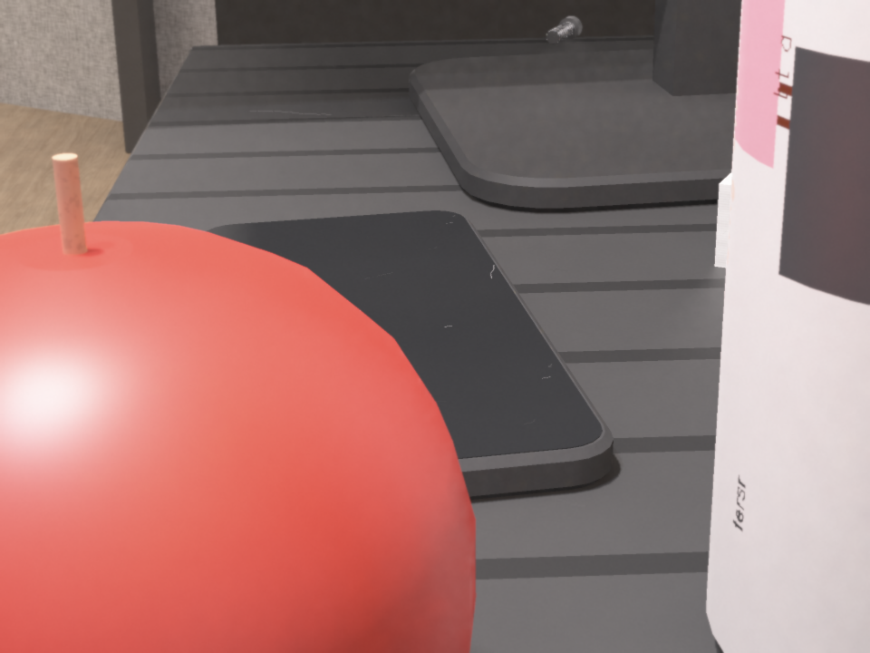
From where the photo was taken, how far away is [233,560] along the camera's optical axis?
136mm

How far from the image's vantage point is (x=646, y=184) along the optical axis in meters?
0.422

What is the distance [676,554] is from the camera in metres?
0.250

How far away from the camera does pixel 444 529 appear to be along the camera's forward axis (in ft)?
0.517

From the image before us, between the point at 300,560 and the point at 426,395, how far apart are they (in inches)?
1.39

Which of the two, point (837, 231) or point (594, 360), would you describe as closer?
point (837, 231)

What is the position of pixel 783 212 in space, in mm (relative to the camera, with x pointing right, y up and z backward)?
(42, 14, -182)

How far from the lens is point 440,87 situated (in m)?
0.526

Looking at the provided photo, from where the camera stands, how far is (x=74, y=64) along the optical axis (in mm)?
3895

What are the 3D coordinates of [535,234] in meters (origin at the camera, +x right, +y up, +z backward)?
(0.027, 0.025, -0.406)

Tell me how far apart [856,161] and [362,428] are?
2.57 inches

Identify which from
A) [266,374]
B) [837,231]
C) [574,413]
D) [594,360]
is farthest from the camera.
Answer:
[594,360]

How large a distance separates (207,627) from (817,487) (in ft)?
0.282

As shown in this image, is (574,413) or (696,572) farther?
(574,413)

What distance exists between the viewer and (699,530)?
10.11 inches

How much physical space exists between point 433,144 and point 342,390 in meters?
0.349

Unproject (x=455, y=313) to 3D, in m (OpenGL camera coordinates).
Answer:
(0.004, 0.003, -0.330)

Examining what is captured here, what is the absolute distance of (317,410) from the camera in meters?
0.147

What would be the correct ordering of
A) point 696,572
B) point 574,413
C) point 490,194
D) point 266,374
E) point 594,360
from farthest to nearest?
point 490,194 > point 594,360 > point 574,413 > point 696,572 > point 266,374

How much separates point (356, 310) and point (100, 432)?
4.1 cm

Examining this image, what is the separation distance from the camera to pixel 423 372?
300 mm

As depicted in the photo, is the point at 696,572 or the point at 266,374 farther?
the point at 696,572

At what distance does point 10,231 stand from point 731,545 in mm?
2976
